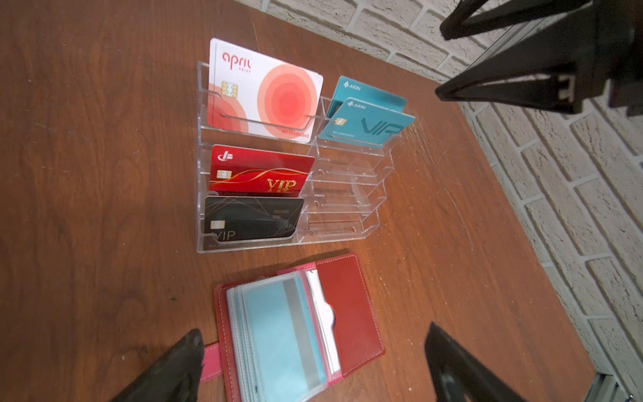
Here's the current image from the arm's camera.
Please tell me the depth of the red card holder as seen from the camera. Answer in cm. ~23.2 centimeters
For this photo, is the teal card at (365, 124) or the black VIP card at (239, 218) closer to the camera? the black VIP card
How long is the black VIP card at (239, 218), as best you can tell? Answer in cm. ~8.4 centimeters
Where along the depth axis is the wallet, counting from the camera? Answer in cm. ~19.9 centimeters
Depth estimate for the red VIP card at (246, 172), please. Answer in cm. ~19.0 centimeters
